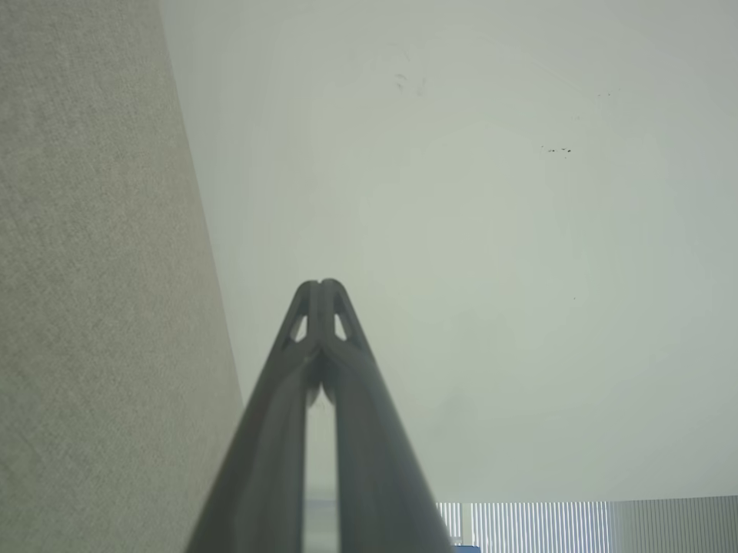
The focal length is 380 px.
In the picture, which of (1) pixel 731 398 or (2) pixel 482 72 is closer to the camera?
(2) pixel 482 72

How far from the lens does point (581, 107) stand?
1.822ft

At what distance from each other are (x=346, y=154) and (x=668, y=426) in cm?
88.7

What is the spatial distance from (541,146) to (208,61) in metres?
0.500

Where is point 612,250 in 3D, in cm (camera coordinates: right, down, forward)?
(40.6, -4.5, 65.8)

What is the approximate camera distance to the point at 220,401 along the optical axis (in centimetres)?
41.3

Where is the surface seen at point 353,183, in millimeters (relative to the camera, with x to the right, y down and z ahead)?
(-27, -150, 597)

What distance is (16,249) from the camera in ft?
0.456

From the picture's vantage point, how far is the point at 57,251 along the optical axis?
0.161m

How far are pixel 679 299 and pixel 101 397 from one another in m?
0.852

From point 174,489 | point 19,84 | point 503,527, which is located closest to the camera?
point 19,84

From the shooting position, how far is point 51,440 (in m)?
0.163

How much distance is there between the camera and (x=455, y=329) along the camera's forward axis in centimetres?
70.6

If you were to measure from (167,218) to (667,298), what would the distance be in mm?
798

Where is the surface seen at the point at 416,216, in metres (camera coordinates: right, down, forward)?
(0.076, -0.101, 0.634)

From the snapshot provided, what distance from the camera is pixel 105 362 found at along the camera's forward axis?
200mm

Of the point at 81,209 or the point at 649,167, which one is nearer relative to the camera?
the point at 81,209

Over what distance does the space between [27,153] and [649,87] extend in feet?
2.329

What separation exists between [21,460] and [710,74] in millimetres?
830

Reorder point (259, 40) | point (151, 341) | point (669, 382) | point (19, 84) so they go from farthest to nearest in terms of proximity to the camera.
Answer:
1. point (669, 382)
2. point (259, 40)
3. point (151, 341)
4. point (19, 84)

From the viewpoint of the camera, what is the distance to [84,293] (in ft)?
0.593

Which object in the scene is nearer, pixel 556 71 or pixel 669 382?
pixel 556 71

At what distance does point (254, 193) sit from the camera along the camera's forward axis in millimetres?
594
